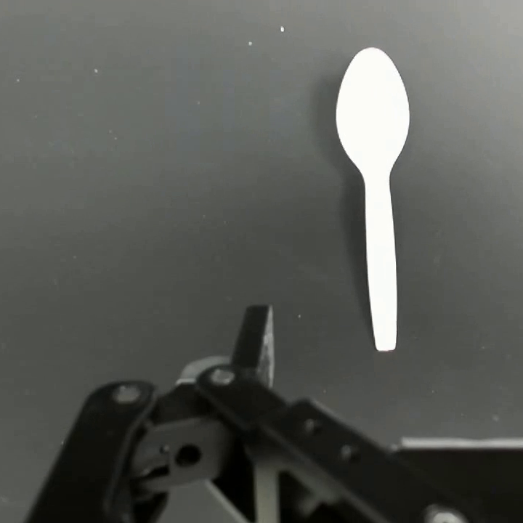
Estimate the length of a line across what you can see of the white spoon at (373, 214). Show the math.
Actual size ≈ 13.5 cm
Edges: (373, 48), (373, 327)
Size in the image = 327 - 48 = 279 px
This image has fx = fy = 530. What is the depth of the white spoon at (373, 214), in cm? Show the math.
Depth = focal length × actual size / size in the image = 530 × 13.5 / 279 = 25.6 cm
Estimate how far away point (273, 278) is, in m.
0.27
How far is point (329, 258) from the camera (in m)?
0.27
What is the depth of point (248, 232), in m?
0.27
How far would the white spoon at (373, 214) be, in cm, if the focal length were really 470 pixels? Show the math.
Depth = focal length × actual size / size in the image = 470 × 13.5 / 279 = 22.7 cm
